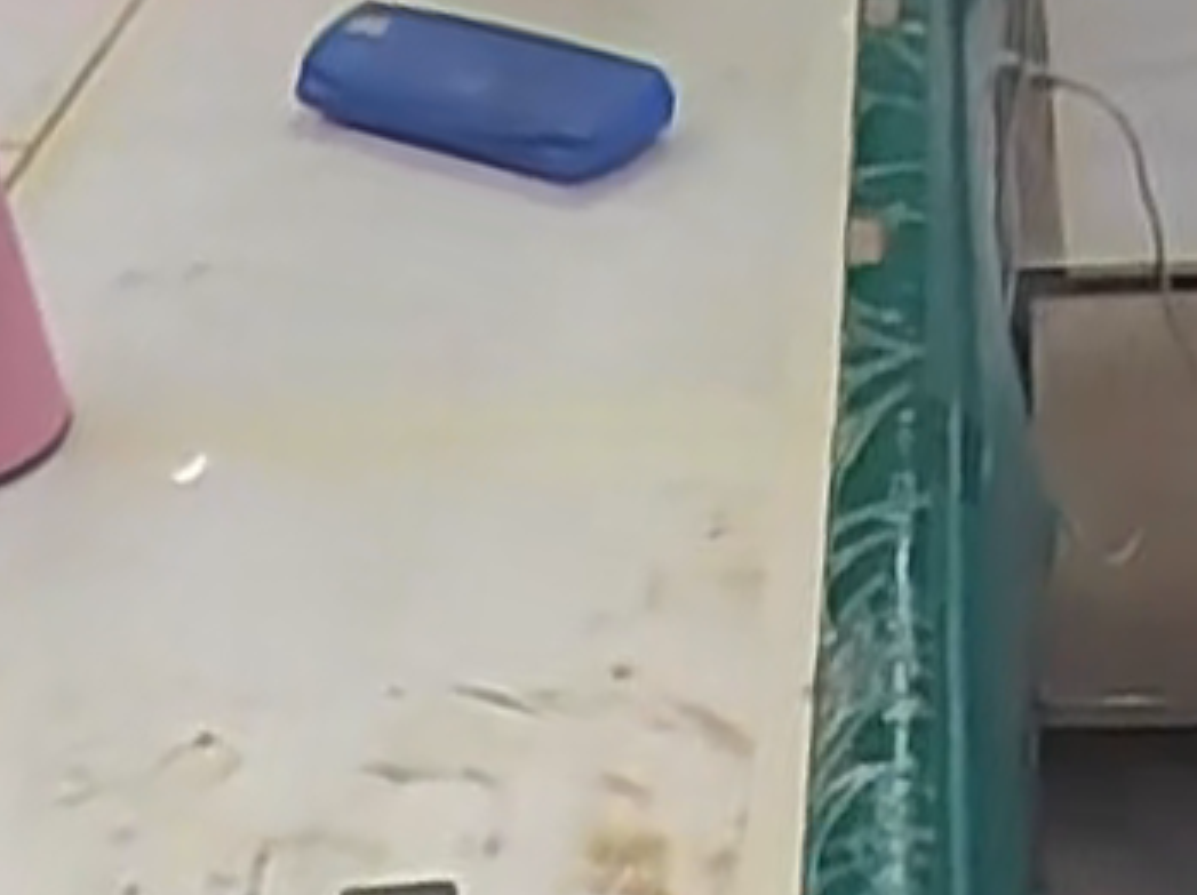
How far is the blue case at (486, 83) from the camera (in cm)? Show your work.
Opposite edges: (307, 47), (664, 135)
True size ≈ 13.8 cm
Apparent size = √((664 − 307)² + (135 − 47)²) = 368 px
Focal length ≈ 2320 px
Depth = focal length × true size / apparent size = 2320 × 13.8 / 368 = 87.0 cm
